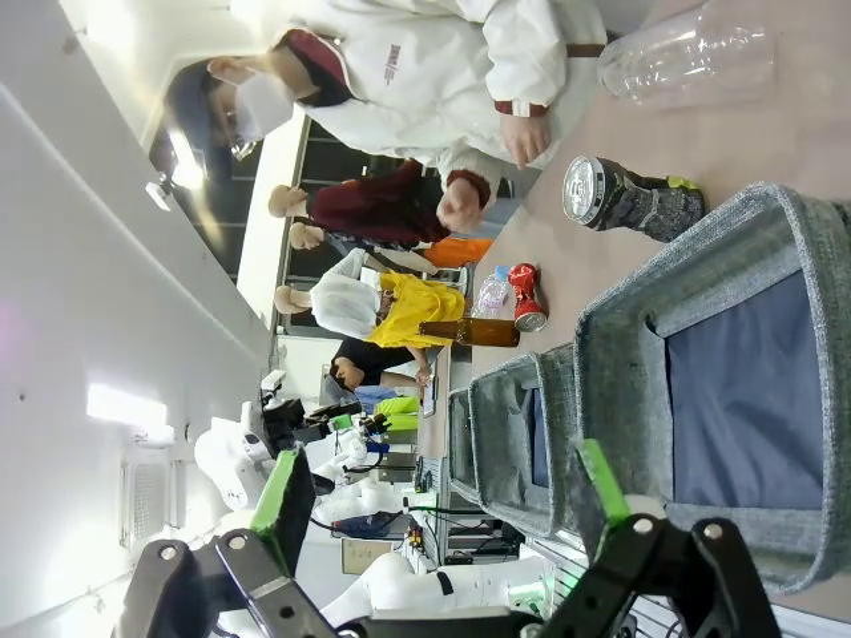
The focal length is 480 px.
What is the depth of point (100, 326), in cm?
217.0
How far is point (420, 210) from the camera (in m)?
2.396
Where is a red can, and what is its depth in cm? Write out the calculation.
Location: (529, 318)
Endpoints: (522, 263), (532, 331)
Span in the image = √((532 − 522)² + (331 − 263)²) = 69 px
Real span ≈ 12.0 cm
Depth = focal length × real span ÷ span in the image = 480 × 12.0 ÷ 69 = 83.5 cm
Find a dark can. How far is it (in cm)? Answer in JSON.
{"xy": [604, 196], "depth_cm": 35.2}
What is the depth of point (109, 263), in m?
2.249
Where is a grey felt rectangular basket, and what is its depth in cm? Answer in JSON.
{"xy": [773, 233], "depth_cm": 25.9}
